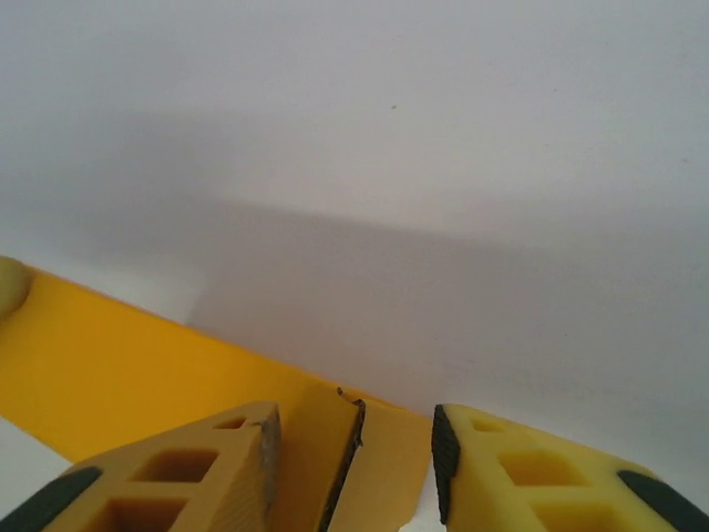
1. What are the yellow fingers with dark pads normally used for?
Gripping and holding objects
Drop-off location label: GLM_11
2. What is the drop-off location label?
The drop-off location label is GLM_11.
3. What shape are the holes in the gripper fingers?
The holes are roughly four-sided with angled edges.
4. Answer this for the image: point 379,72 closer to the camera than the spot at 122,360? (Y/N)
N.
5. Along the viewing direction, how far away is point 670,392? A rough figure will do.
The estimated depth of point 670,392 from the camera is 6 inches.
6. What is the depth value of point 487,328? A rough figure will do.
From the lens, point 487,328 is about 7 inches away.
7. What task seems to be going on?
Gripping or reaching for an orange-yellow item
